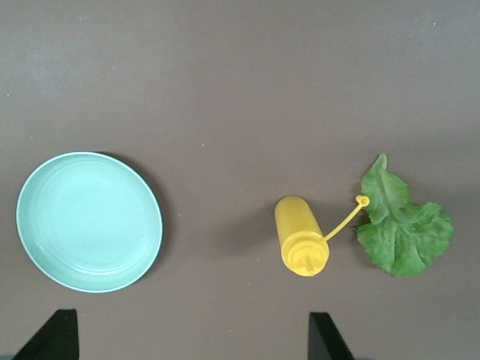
To slide the leaf toward the yellow squeeze bottle at <304, 244>, which way do I push it, left or right, from the camera's view?
left

To carry the leaf over to the yellow squeeze bottle at <304, 244>, should the arm head toward the left side of the frame?
yes

